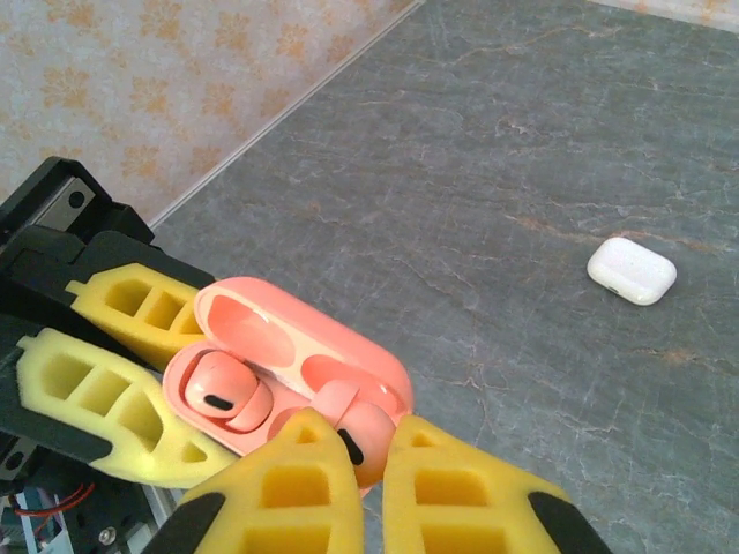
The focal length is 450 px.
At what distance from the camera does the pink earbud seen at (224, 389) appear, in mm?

about 109 millimetres

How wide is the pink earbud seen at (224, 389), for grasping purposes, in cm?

about 1.4 centimetres

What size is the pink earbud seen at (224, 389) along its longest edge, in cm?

about 2.1 centimetres

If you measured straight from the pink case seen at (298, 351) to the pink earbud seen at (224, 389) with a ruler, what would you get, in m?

about 0.021 metres

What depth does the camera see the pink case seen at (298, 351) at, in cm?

about 10.9 centimetres

